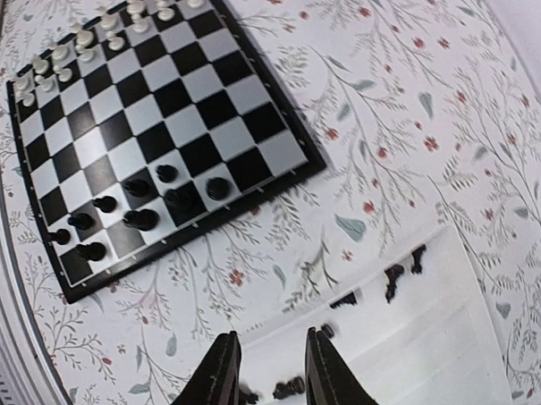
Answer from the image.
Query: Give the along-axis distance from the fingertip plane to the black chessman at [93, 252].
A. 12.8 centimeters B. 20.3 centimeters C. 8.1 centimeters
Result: A.
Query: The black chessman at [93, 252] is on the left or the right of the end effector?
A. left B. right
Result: A.
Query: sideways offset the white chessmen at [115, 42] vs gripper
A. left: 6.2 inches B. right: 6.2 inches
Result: A.
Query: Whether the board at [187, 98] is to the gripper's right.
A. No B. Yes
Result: A.
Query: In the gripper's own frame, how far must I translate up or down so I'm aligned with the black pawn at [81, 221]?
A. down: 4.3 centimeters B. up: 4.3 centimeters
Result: A.
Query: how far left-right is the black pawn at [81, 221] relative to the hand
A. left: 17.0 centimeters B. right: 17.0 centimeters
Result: A.
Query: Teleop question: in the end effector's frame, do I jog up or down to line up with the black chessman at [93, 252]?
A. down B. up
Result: A.
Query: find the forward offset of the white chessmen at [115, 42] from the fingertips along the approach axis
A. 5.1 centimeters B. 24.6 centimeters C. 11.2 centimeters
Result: B.
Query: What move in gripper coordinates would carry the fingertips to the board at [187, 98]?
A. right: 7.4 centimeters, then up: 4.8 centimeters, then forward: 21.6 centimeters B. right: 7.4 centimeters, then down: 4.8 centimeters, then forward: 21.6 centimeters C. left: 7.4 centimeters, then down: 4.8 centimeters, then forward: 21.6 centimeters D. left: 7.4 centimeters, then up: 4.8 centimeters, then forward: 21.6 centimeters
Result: D.
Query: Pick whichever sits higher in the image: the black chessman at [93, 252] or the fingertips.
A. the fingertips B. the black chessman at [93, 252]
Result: B.
